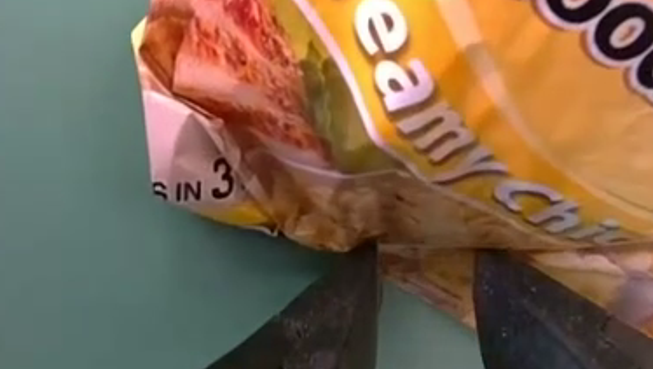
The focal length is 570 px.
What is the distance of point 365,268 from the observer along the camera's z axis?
9.2cm

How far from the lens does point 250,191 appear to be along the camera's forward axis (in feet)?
0.276

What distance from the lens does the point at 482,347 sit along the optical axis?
0.095m

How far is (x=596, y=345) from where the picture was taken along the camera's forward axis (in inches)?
2.51

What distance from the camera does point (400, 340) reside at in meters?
0.112

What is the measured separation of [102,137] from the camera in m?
0.090

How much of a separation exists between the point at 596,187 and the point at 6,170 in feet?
0.268

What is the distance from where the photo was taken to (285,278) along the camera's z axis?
103 millimetres

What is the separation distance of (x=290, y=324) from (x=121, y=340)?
3.6cm

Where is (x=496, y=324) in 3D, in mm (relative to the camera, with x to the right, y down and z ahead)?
(27, 22, 87)

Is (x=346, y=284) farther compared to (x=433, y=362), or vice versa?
(x=433, y=362)

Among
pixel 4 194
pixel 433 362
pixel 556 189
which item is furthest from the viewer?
pixel 433 362

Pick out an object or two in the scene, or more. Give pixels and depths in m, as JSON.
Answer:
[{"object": "yellow Maruchan packet", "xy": [598, 76], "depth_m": 0.055}]

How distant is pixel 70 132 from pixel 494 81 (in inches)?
2.55

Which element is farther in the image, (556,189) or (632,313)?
(632,313)

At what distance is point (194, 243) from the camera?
9.7 cm

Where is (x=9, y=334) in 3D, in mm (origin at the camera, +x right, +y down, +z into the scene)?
(-47, 22, 88)

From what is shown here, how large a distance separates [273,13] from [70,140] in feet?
0.143
